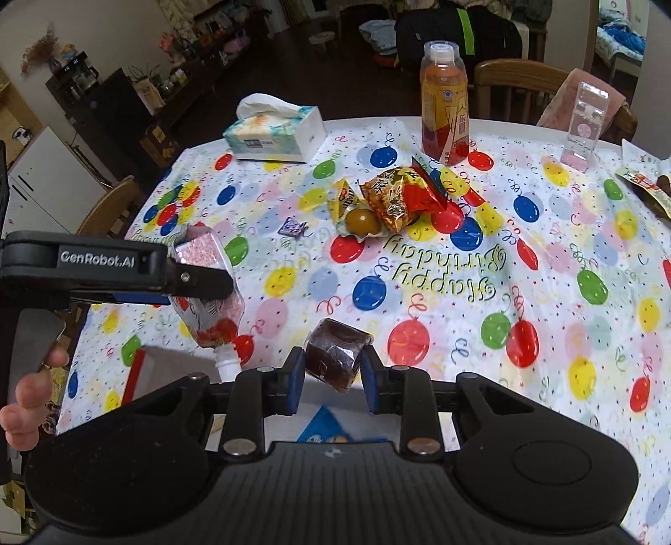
[request] Give me the range from the camera to pixel (167, 135). (in mm) Tell me briefly.
[reply] Roughly 2057mm from the viewpoint.
[request] Ranking pixel (538, 203) and pixel (390, 396) by distance from the camera, which comes out farther? Tell me briefly.
[reply] Pixel (538, 203), I'd say.
[request] Note to self: check how much farther pixel (163, 41) is from the camera than pixel (89, 121). (in mm) Tell me briefly.
[reply] Pixel (163, 41) is 574mm farther back.
[request] What distance separates pixel (445, 86) from the camera? (in mm) Tell me briefly.
[reply] I'd say 322mm.
[request] Is distance camera to pixel (545, 131) smaller than 1000mm? True or false?
[reply] true
